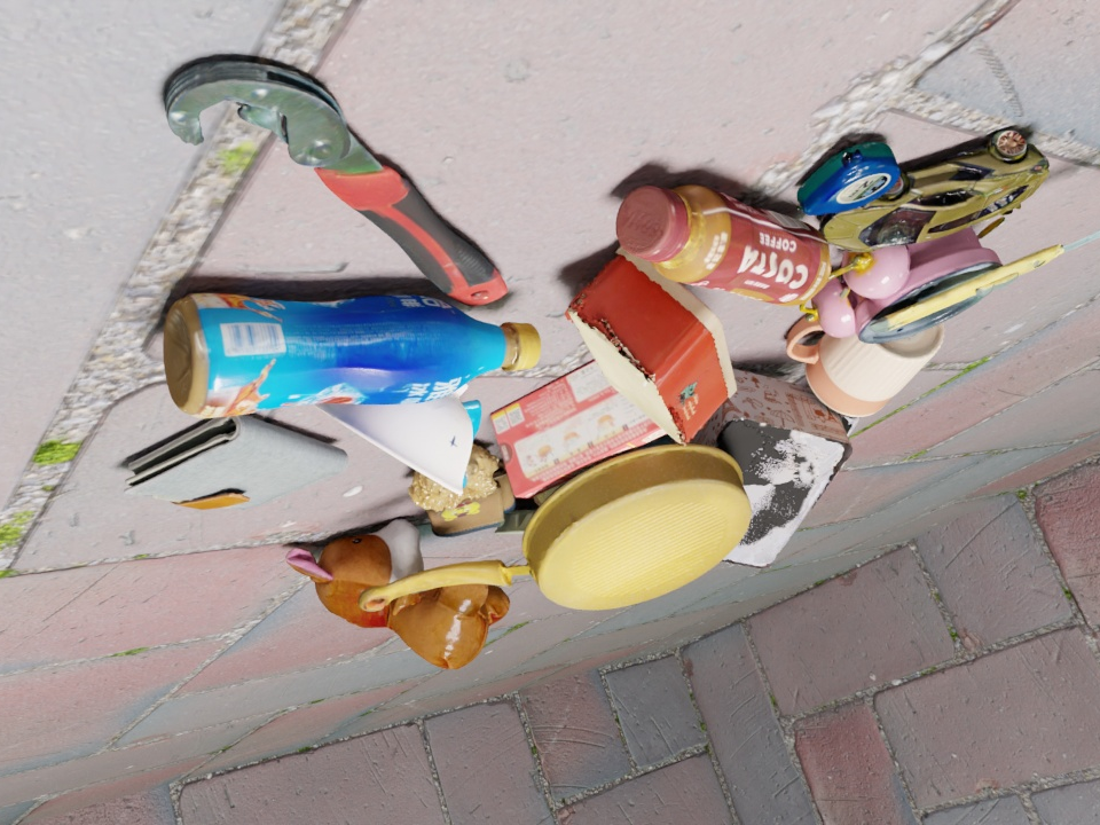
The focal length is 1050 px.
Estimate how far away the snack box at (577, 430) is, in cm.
83.7
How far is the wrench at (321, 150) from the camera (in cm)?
52.4
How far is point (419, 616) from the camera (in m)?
0.969
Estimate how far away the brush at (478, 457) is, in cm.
84.9
